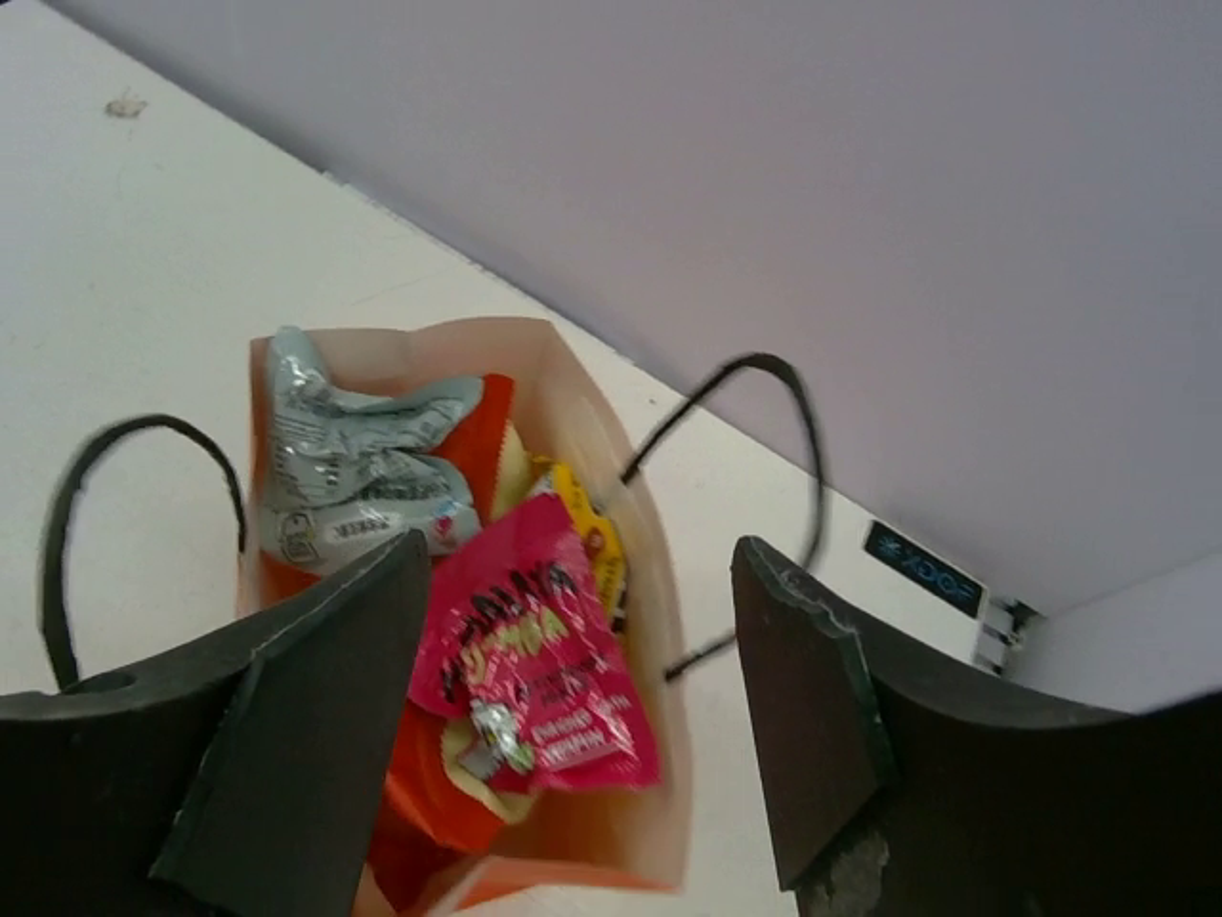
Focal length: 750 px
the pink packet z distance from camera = 259 millimeters
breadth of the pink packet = 70 millimeters
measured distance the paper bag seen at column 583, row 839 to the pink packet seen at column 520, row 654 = 64 millimeters
